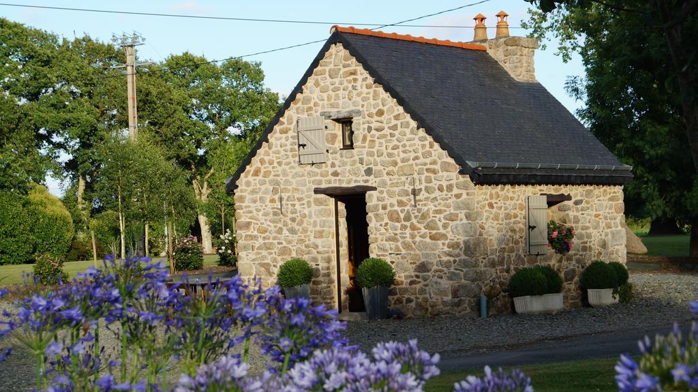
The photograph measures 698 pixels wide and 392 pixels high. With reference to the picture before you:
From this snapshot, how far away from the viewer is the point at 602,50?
25688mm

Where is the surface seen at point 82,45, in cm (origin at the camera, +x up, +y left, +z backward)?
(849, 1503, -4925)

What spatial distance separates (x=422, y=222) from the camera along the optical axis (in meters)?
16.5

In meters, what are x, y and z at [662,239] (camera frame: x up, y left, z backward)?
(-2.28, -16.40, -45.69)

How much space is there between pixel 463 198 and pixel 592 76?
14776 millimetres

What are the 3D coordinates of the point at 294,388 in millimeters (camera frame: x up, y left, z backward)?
(-933, 262, -4230)

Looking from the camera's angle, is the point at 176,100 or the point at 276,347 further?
the point at 176,100

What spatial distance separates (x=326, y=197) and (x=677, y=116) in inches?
605

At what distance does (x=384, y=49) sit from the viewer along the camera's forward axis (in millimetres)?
18484

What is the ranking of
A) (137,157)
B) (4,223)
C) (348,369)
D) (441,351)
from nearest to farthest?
1. (348,369)
2. (441,351)
3. (137,157)
4. (4,223)

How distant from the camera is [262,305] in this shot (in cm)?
522

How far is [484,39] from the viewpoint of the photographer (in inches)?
856

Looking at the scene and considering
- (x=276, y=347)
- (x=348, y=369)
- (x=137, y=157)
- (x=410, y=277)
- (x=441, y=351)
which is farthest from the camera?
(x=137, y=157)

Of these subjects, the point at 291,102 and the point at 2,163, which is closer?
the point at 291,102

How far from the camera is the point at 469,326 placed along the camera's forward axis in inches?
599

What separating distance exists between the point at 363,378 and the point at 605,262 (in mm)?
15785

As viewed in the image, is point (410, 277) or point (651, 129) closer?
point (410, 277)

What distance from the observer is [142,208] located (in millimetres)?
30188

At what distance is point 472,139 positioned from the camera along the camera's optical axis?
17.0 meters

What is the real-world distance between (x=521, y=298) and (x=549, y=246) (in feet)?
6.07

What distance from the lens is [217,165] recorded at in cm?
4472

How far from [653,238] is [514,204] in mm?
32915

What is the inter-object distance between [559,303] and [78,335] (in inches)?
534
